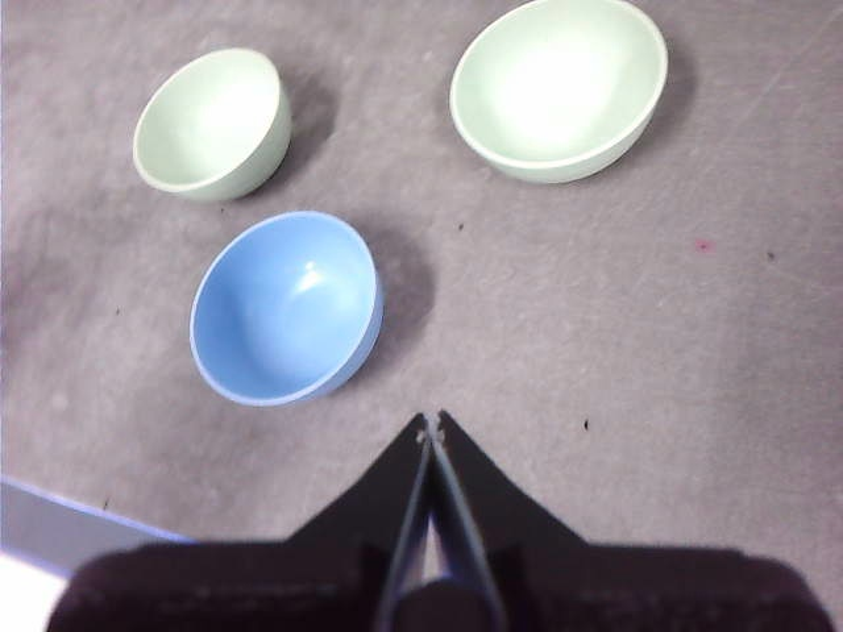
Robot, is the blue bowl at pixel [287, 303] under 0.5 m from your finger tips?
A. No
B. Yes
B.

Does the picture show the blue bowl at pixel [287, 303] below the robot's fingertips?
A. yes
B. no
B.

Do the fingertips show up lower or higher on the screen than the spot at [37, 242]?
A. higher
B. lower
B.

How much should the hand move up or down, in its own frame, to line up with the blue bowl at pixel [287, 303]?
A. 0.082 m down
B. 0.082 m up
A.

